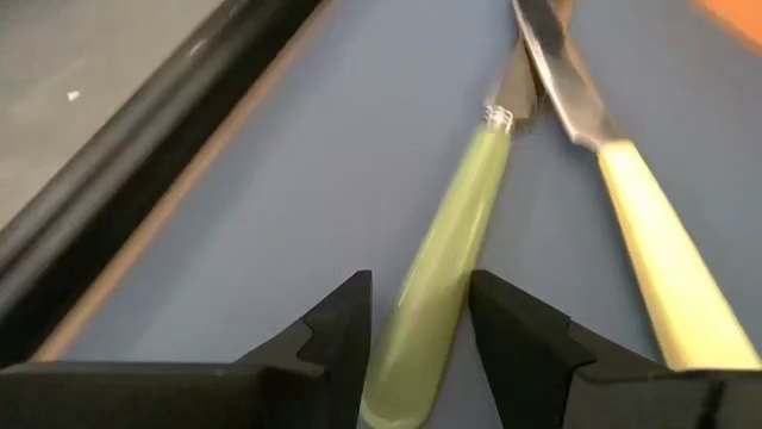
**Question:** If a wiper moved rightward across the whole photo, which would it pass later, the green handle located at x=410, y=346 or the yellow-handled knife located at x=655, y=249?
**Answer:** the yellow-handled knife

**Question:** Moving from the green handle located at x=410, y=346 to the yellow-handled knife located at x=655, y=249, does the horizontal pixel coordinate increase?
**Answer:** yes

